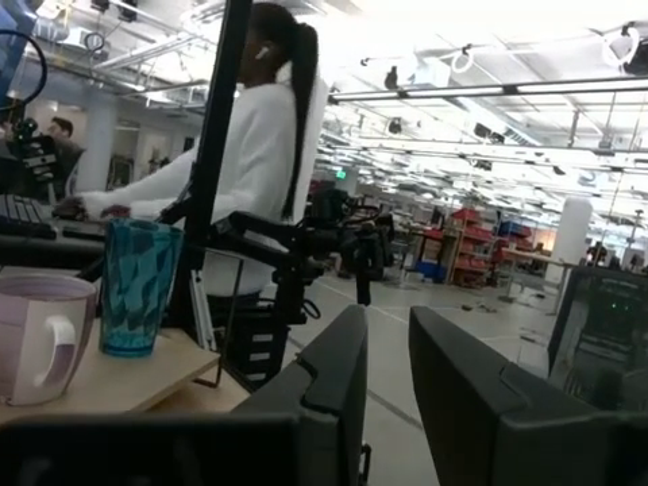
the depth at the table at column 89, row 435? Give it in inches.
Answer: 1.4
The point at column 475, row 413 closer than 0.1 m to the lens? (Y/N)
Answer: Y.
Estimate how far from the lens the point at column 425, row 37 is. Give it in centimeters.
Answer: 443.2
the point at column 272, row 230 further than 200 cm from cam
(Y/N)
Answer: N.
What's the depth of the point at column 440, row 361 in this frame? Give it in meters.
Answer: 0.077
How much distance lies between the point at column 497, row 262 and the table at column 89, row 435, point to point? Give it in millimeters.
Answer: 5400
